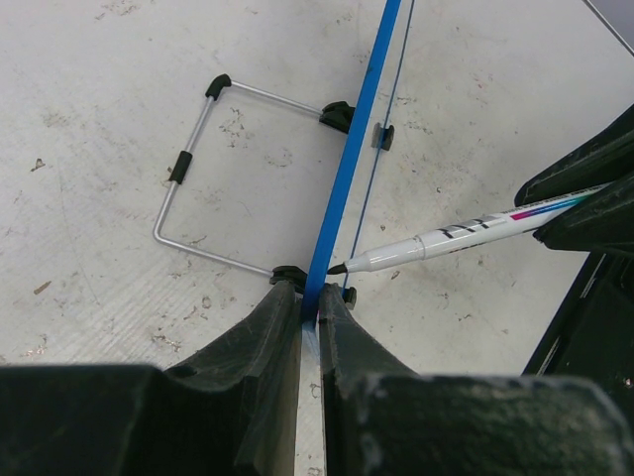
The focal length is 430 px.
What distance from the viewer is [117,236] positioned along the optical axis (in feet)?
1.057

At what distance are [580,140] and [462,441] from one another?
1.920ft

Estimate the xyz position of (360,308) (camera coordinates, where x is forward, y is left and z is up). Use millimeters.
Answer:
(367, -37, -61)

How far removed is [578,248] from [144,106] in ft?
1.082

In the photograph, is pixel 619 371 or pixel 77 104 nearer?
pixel 77 104

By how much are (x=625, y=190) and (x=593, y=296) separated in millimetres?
365

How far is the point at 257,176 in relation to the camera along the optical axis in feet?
1.214

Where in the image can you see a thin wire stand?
(181, 167)

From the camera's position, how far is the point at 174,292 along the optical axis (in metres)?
0.325

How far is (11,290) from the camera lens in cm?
29.2

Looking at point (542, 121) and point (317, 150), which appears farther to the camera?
point (542, 121)

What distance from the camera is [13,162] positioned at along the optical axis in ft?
1.027

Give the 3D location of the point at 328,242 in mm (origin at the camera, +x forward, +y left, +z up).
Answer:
(139, -4, -1)

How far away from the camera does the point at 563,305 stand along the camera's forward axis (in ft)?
1.446

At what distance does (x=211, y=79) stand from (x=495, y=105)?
312 mm

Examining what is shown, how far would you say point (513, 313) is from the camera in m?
0.415

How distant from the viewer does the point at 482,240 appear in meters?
0.158

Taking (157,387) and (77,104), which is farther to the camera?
(77,104)
